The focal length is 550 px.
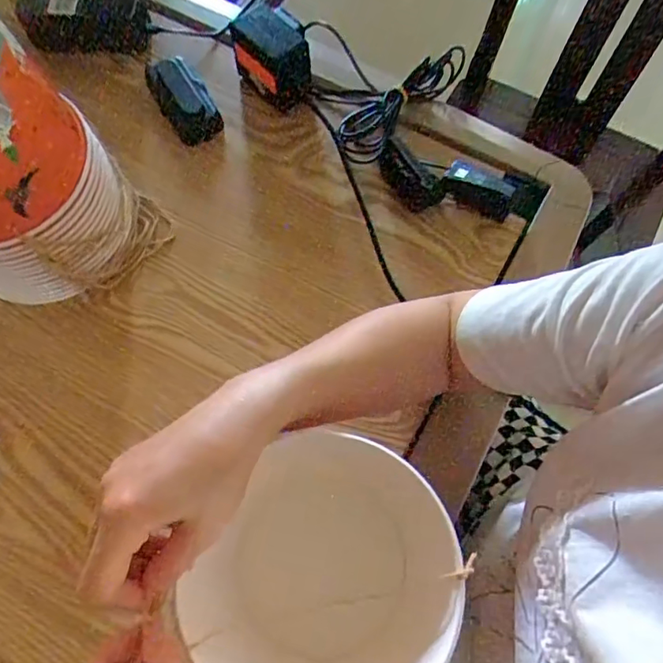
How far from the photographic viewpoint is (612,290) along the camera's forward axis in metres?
0.313

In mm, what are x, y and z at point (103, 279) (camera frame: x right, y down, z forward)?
(-209, -47, 502)

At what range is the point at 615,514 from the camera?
30.1cm

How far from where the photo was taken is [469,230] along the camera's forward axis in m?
0.549

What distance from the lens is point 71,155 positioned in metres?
0.438

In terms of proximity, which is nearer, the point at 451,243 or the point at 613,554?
the point at 613,554

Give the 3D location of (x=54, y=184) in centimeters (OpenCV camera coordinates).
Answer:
(-21.3, -11.3, 42.1)

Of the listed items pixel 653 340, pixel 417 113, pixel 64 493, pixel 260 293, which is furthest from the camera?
pixel 417 113

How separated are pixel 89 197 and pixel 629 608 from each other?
479 mm

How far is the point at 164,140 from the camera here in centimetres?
60.2

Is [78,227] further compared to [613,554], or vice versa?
[78,227]

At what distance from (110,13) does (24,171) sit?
1.055ft

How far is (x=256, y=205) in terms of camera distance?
1.850ft

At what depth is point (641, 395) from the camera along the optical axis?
28.6cm

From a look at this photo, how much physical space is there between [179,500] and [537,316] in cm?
24.1

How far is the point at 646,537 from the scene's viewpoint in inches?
11.22

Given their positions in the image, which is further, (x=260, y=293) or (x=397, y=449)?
(x=260, y=293)

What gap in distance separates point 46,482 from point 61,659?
135mm

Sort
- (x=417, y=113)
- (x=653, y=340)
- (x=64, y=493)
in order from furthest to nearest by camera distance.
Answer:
(x=417, y=113) → (x=64, y=493) → (x=653, y=340)

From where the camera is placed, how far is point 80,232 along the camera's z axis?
46.5cm

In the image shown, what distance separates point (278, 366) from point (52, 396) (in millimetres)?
272

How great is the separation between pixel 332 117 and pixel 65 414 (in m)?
0.396

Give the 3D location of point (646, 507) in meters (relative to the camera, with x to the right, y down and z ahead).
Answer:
(0.163, 0.091, 0.283)
